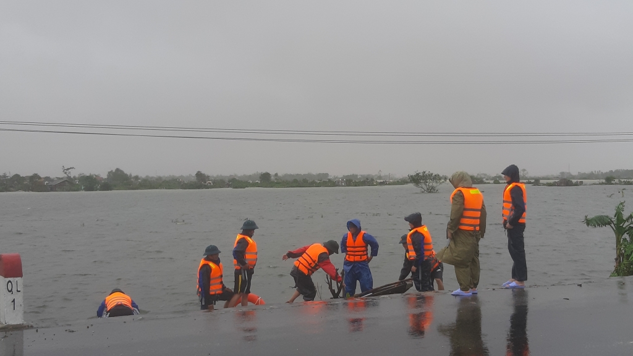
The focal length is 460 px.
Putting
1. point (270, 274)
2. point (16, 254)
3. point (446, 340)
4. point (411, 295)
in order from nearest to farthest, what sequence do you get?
point (446, 340) < point (16, 254) < point (411, 295) < point (270, 274)

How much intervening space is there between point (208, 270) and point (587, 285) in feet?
21.9

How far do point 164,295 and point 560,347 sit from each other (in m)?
14.2

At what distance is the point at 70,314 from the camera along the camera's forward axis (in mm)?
14125

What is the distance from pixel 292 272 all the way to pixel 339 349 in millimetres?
4873

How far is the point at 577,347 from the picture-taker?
15.6 feet

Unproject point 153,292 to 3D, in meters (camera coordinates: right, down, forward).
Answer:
(-5.98, 4.21, 16.97)

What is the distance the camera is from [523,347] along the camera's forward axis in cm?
483

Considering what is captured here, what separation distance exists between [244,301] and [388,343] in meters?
4.93

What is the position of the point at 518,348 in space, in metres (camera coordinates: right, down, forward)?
(2.10, 1.77, 4.79)

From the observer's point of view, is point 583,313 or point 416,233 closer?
point 583,313

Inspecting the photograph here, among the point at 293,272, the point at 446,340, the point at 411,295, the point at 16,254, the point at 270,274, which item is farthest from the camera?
the point at 270,274

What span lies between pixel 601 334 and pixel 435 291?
8.85 feet

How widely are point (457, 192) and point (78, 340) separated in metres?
5.19

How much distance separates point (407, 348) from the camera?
4840 mm

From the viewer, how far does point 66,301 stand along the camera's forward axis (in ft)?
52.7

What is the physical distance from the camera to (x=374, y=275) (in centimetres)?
1819

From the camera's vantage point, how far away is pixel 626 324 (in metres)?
5.48

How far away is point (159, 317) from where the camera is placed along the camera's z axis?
6270mm

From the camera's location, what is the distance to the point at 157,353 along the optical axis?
4875 mm

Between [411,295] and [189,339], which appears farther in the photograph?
[411,295]

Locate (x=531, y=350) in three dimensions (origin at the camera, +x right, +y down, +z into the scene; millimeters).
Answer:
(2194, 1764, 4719)

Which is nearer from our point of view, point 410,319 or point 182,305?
point 410,319
